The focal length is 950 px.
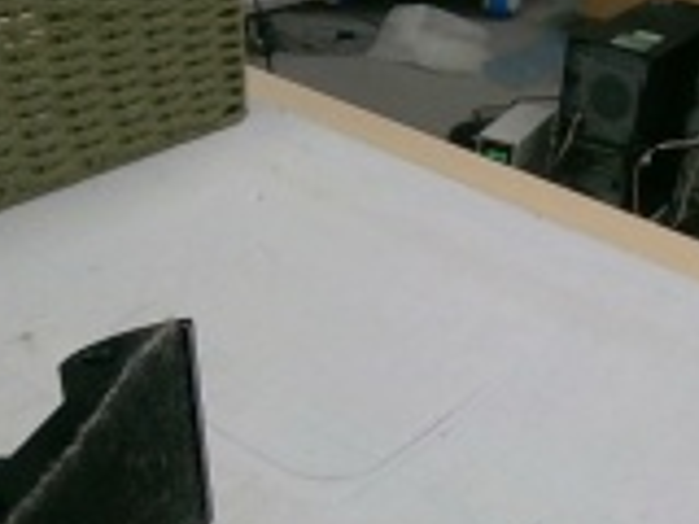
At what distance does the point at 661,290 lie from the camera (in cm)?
44.5

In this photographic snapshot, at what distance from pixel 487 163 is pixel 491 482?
0.303 meters

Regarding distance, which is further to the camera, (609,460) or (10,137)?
(10,137)

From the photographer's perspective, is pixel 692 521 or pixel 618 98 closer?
pixel 692 521

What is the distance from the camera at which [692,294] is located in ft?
1.450

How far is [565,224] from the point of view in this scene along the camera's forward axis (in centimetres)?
52.8

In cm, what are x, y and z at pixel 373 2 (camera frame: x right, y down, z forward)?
(8.7, -83.2, 314.3)

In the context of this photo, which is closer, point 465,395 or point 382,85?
point 465,395

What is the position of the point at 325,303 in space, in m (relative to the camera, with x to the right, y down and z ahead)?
(-0.010, 0.019, 0.433)

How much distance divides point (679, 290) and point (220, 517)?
248mm

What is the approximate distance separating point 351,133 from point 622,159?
1.206 meters

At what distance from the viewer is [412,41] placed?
273.6 cm

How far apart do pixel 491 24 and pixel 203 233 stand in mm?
2671

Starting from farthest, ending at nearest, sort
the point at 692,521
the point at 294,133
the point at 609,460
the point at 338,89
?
the point at 338,89 > the point at 294,133 > the point at 609,460 > the point at 692,521

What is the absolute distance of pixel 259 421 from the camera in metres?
0.364

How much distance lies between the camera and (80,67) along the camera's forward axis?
510 mm

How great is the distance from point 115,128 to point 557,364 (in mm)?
281

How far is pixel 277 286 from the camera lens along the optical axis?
1.459 ft

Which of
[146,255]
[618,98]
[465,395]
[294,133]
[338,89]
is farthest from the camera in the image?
[338,89]

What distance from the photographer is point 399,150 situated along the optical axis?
0.619 m

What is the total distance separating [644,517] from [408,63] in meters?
2.457

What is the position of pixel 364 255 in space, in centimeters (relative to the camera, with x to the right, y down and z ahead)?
(0.9, -0.3, 47.1)

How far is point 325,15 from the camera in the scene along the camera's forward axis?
3028 millimetres
